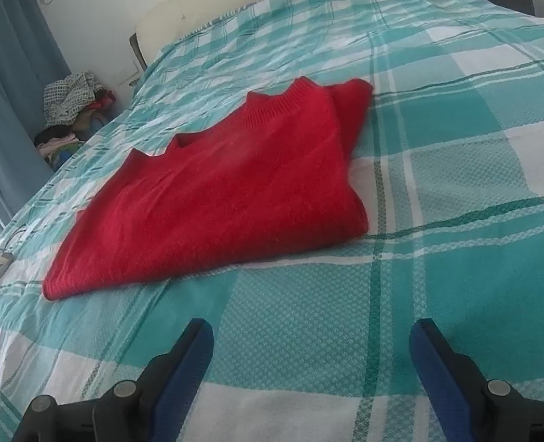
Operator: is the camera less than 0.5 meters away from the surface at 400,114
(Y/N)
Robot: Y
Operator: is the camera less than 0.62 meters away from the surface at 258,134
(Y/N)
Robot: Y
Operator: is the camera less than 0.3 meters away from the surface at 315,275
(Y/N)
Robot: Y
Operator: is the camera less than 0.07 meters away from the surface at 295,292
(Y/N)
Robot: N
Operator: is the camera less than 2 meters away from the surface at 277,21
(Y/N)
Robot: Y
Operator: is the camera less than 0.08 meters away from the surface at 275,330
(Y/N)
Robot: N
